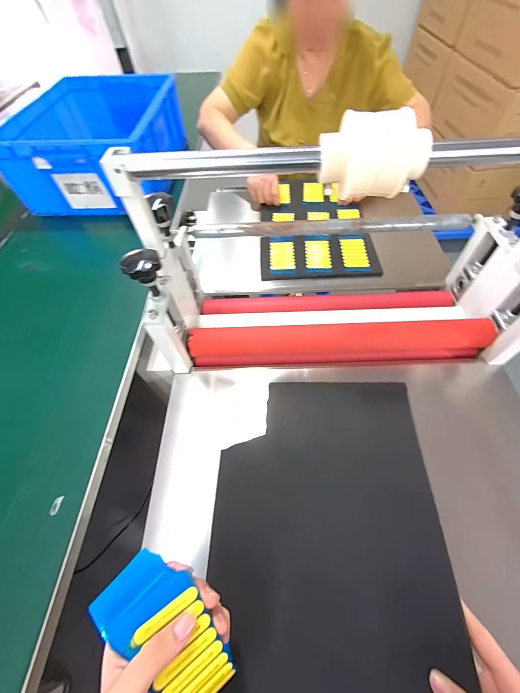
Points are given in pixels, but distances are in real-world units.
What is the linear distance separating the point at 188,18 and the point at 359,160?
8.475 feet

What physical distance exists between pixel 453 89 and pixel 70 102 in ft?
5.966

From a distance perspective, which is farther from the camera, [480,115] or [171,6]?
[171,6]

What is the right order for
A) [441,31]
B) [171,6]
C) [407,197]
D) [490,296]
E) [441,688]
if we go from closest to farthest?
[441,688]
[490,296]
[407,197]
[441,31]
[171,6]

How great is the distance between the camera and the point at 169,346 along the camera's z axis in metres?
0.440

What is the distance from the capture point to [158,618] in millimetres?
229

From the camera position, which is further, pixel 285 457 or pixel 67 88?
pixel 67 88

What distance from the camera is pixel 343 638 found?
0.941 feet

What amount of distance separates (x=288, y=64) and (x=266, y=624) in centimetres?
115.3

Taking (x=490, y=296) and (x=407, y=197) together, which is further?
(x=407, y=197)

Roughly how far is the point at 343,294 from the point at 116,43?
4.532ft

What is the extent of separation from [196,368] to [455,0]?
2226mm

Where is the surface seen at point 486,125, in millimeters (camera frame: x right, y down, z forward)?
(1070, -1034, 1323)

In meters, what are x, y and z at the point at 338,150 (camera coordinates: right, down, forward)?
(0.081, -0.198, 0.292)

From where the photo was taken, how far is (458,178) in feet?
4.817

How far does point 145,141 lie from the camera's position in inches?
23.58

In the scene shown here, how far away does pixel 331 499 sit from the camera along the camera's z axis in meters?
0.355

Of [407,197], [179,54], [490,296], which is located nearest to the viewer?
[490,296]

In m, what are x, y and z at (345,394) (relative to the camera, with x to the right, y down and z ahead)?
(0.128, 0.072, 0.409)

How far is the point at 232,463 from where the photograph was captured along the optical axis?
0.405 metres

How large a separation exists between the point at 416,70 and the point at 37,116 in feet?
6.913

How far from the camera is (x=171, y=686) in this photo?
21.8 cm

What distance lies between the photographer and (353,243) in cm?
66.6
